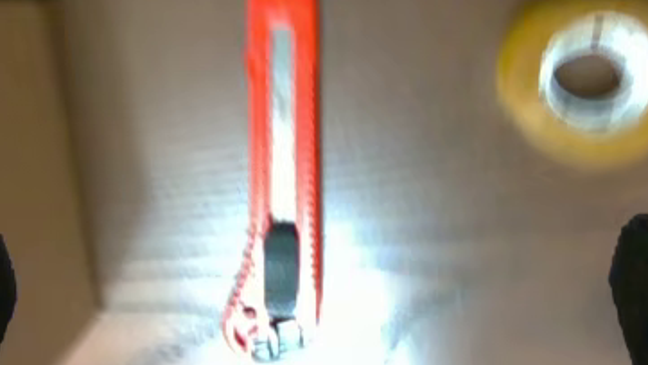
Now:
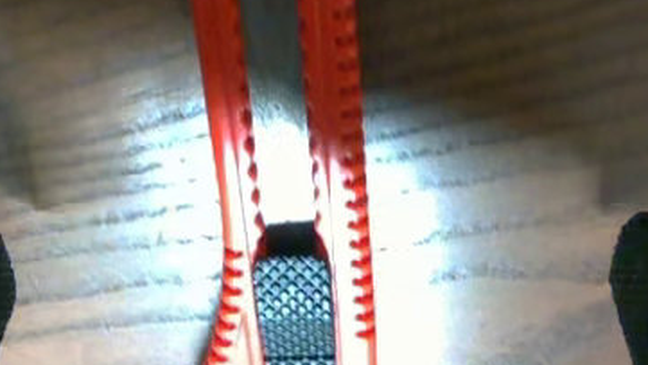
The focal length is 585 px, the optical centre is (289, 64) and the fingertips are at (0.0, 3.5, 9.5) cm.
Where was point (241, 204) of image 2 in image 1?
[261, 208]
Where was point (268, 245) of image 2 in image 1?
[271, 230]
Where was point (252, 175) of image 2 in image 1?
[267, 197]
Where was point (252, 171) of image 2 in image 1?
[267, 195]
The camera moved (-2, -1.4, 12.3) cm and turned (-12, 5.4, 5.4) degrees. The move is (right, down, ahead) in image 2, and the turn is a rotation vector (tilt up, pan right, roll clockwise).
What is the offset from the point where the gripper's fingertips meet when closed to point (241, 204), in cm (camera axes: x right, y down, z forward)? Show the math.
Same point in image 1: (261, 208)
Lens distortion: small
Corrected for the turn = (261, 208) rotated by (12, -5.4, -5.4) degrees = (215, 88)
Disparity in y = 88 - 204 = -116 px
Pixels from centre = 88 - 64 = 24 px
Depth = (focal length · move down - pixels from centre · move ahead) / disparity = (585 · (-1.4) - 24 · 12.3) / (-116) = (-819 - 295.2) / (-116) = -1114.2 / (-116) = 9.6 cm
Right of the camera = (x - centre x) · depth / focal length = (241 - 289) · 9.6 / 585 = -0.8 cm
Down from the camera = (y - centre y) · depth / focal length = (204 - 64) · 9.6 / 585 = 2.3 cm
Offset = (right, down, depth) - fingertips = (-0.8, 2.3, 9.6) - (0.0, 3.5, 9.5) = (-0.8, -1.2, 0.1) cm
Between the fingers? maybe
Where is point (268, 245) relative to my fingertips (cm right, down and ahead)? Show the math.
Same point in image 1: (271, 230)
Lens distortion: small
Corrected for the turn = (271, 230) rotated by (12, -5.4, -5.4) degrees = (227, 107)
Disparity in y = 107 - 245 = -138 px
Pixels from centre = 107 - 64 = 43 px
Depth = (focal length · move down - pixels from centre · move ahead) / disparity = (585 · (-1.4) - 43 · 12.3) / (-138) = (-819 - 528.9) / (-138) = -1347.9 / (-138) = 9.8 cm
Right of the camera = (x - centre x) · depth / focal length = (268 - 289) · 9.8 / 585 = -0.4 cm
Down from the camera = (y - centre y) · depth / focal length = (245 - 64) · 9.8 / 585 = 3.0 cm
Offset = (right, down, depth) - fingertips = (-0.4, 3.0, 9.8) - (0.0, 3.5, 9.5) = (-0.4, -0.5, 0.3) cm
Between the fingers? yes
